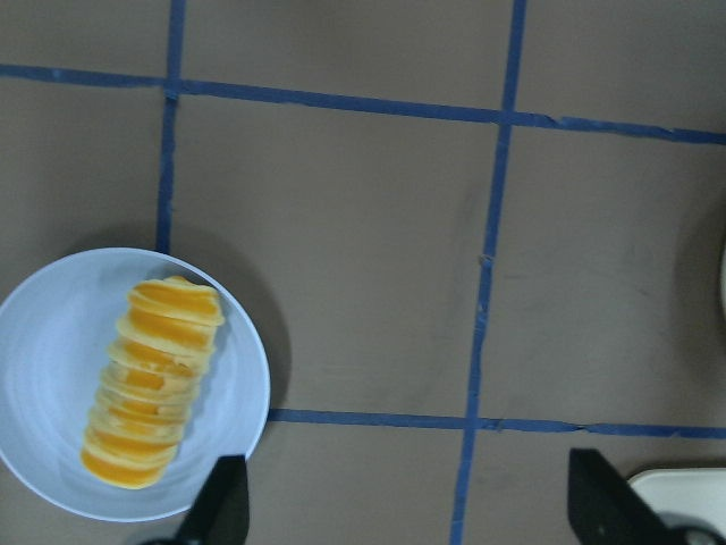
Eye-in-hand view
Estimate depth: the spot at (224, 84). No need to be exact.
~0.37m

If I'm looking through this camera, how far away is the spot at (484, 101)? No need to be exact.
~0.39m

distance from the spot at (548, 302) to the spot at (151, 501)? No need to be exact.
~0.34m

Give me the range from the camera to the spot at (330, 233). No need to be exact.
~0.39m

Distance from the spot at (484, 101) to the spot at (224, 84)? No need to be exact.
~0.19m

